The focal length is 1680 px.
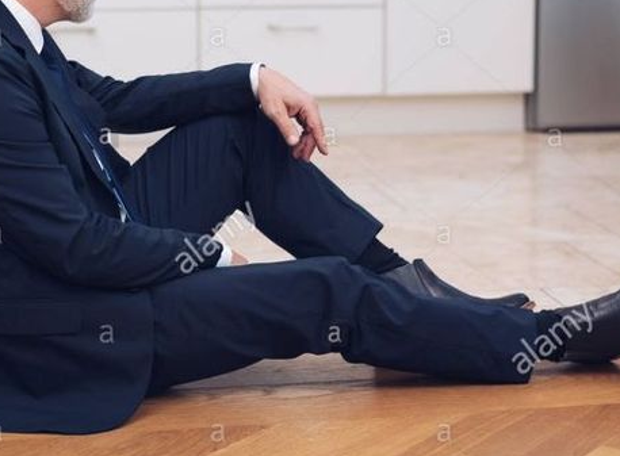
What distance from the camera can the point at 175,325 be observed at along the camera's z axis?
2.44 metres

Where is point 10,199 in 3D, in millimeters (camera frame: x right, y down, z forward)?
(-412, -39, 2301)

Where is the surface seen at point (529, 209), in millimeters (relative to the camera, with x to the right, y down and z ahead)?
(548, -47, 4189)

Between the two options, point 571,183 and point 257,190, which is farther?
point 571,183

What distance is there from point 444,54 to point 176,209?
9.03 feet

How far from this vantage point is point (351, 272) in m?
2.48

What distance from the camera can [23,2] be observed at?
8.04ft

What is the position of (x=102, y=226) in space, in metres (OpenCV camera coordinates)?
(-0.29, 0.00, 2.35)

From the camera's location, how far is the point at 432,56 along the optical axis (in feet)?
17.4

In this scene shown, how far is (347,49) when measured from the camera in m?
5.24

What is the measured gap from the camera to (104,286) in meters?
2.39

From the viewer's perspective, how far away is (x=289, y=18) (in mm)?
5177

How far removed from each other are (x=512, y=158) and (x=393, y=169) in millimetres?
412

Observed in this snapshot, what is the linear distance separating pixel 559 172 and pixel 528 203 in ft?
1.60

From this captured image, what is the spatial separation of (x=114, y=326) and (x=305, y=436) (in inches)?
12.6

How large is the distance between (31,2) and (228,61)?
269cm

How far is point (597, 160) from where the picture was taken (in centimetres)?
492

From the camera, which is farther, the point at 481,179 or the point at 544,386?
the point at 481,179

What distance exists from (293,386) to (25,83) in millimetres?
688

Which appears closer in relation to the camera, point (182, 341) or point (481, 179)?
point (182, 341)

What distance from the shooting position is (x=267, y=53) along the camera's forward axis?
5184mm
